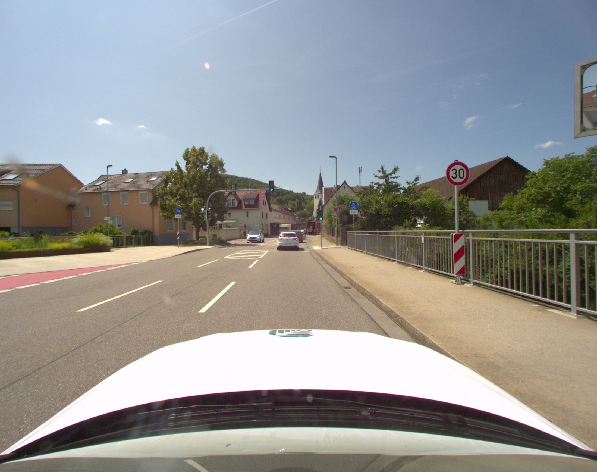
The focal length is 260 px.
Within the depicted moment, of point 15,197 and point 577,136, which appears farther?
point 15,197

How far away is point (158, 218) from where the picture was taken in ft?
101

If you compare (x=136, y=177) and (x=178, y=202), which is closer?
(x=178, y=202)

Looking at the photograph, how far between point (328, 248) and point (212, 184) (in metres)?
15.0

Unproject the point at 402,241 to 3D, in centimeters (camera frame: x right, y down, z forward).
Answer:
(401, 20, 1040)

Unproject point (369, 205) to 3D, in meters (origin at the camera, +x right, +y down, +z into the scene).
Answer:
(6.50, -2.77, 24.47)

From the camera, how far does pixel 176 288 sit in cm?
697

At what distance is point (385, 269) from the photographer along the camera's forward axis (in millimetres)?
9212

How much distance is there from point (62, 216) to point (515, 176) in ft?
183

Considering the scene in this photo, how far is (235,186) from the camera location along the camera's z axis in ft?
80.6

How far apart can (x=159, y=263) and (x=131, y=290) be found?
5.99 m

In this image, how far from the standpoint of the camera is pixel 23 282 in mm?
7580

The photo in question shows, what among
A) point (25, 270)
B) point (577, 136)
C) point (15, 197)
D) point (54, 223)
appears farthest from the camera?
point (54, 223)

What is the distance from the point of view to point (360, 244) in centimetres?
1654

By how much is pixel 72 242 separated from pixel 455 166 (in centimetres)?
1957

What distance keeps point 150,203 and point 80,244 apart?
16.9 meters

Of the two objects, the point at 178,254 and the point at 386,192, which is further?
the point at 386,192

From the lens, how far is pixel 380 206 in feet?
77.6

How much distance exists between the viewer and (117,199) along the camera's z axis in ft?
103

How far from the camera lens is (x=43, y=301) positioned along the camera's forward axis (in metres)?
5.57

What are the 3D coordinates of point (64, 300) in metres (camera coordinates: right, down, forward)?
(-5.20, 1.41, 5.66)

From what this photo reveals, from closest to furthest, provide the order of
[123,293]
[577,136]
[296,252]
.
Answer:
[577,136] < [123,293] < [296,252]

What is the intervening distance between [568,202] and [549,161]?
362 cm
